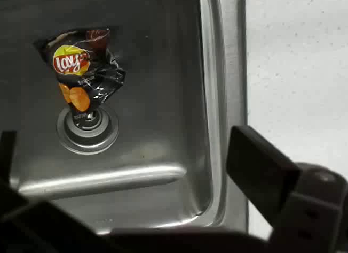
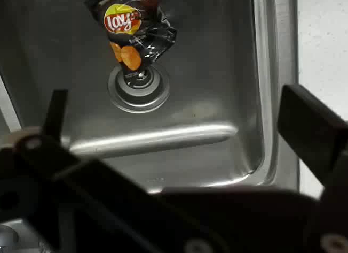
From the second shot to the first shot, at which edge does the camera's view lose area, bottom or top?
bottom
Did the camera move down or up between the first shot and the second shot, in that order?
down
